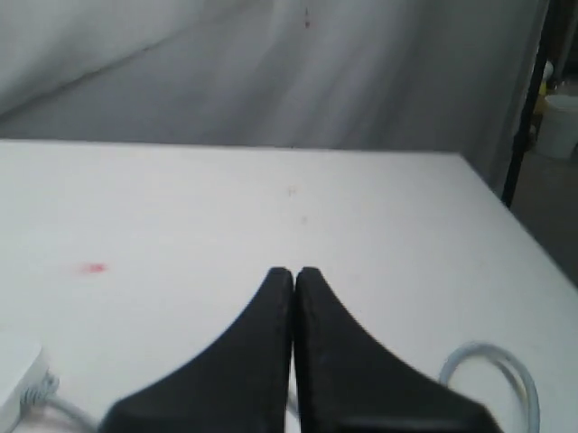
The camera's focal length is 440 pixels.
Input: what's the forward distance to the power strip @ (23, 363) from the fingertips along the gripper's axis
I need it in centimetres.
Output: That'd be 14.2 centimetres.
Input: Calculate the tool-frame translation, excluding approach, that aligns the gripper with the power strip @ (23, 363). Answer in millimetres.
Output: It's 176 millimetres left and 133 millimetres down.
